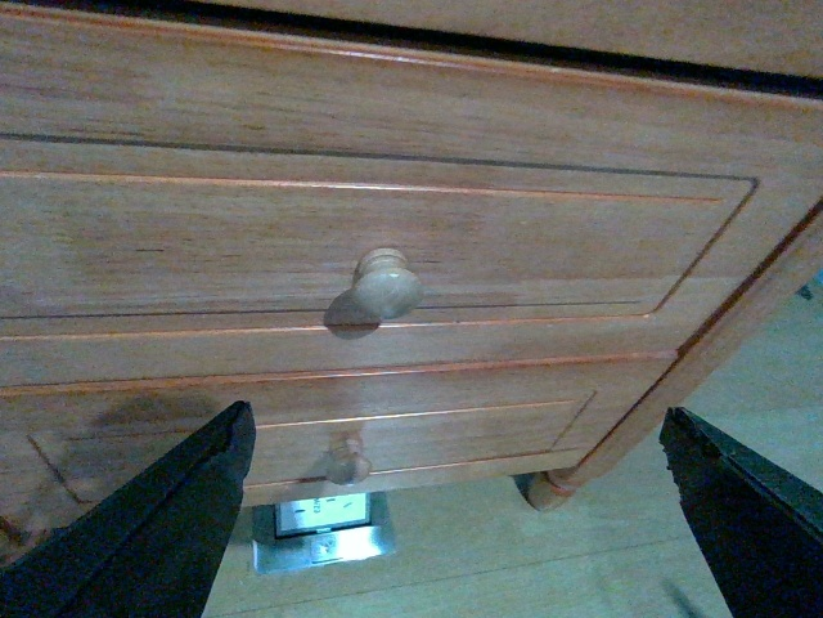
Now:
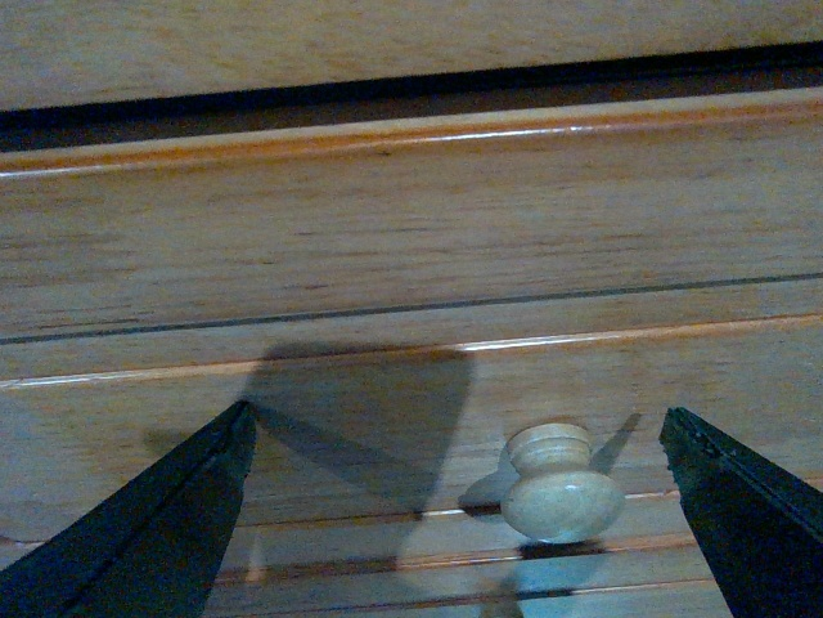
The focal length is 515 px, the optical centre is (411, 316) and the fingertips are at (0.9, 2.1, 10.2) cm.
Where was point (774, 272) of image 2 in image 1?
[501, 158]
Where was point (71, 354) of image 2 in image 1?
[86, 156]
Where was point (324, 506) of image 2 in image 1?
[232, 307]
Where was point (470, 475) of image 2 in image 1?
[333, 290]
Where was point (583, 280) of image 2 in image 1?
[402, 147]
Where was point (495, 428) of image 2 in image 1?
[351, 249]
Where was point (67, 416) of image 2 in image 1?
[66, 206]
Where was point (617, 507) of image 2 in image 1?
[418, 292]
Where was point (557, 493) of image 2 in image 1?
[384, 277]
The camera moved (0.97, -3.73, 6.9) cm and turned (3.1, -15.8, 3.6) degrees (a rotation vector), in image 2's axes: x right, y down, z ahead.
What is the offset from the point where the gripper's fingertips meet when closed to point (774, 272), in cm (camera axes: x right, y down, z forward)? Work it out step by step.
In image 1: (501, 158)
Lens distortion: small
With the camera's turn undone = (501, 158) rotated by (-3.1, 15.8, -3.6) degrees = (646, 165)
Shift in x = 646 - 774 = -128 px
Pixels from centre = 646 - 411 = 235 px
Depth = (focal length · move right - pixels from centre · move ahead) / shift = (515 · 0.97 - 235 · 6.9) / (-128) = (499.55 - 1621.5) / (-128) = -1121.95 / (-128) = 8.8 cm
Right of the camera = (x - centre x) · depth / focal length = (774 - 411) · 8.8 / 515 = 6.2 cm
Down from the camera = (y - centre y) · depth / focal length = (272 - 316) · 8.8 / 515 = -0.8 cm
From the fingertips = (right, down, depth) - fingertips = (6.2, -0.8, 8.8) - (0.9, 2.1, 10.2) = (5.3, -2.9, -1.4) cm
Between the fingers? no
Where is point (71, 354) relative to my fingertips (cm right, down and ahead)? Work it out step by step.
In image 1: (86, 156)
Lens distortion: small
With the camera's turn undone = (86, 156) rotated by (-3.1, 15.8, -3.6) degrees = (255, 217)
Shift in x = 255 - 71 = 184 px
Pixels from centre = 255 - 411 = -156 px
Depth = (focal length · move right - pixels from centre · move ahead) / shift = (515 · 0.97 - (-156) · 6.9) / 184 = (499.55 - (-1076.4)) / 184 = 1575.95 / 184 = 8.6 cm
Right of the camera = (x - centre x) · depth / focal length = (71 - 411) · 8.6 / 515 = -5.7 cm
Down from the camera = (y - centre y) · depth / focal length = (354 - 316) · 8.6 / 515 = 0.6 cm
From the fingertips = (right, down, depth) - fingertips = (-5.7, 0.6, 8.6) - (0.9, 2.1, 10.2) = (-6.6, -1.5, -1.6) cm
Between the fingers? no
